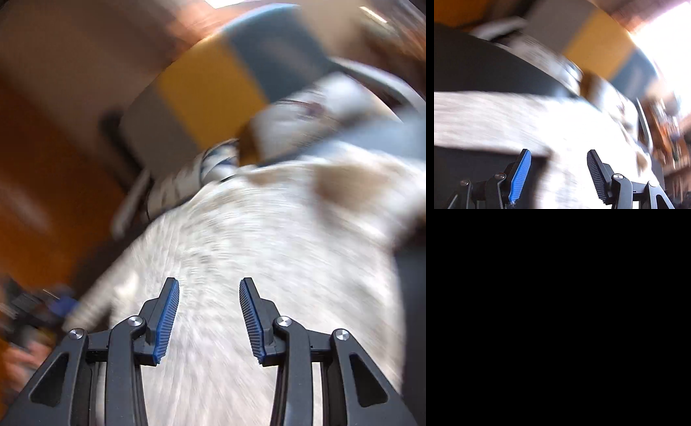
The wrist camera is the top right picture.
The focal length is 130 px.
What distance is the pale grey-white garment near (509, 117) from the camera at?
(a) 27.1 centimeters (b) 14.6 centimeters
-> (a) 27.1 centimeters
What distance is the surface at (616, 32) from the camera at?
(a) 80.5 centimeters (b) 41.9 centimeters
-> (a) 80.5 centimeters
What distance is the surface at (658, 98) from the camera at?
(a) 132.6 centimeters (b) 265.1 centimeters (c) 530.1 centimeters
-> (a) 132.6 centimeters
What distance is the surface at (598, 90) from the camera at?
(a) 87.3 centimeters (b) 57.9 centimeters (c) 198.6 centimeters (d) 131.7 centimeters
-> (a) 87.3 centimeters
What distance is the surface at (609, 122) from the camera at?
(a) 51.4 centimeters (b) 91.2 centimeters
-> (a) 51.4 centimeters
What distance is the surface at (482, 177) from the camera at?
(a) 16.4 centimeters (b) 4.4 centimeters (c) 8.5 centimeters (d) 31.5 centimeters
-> (a) 16.4 centimeters
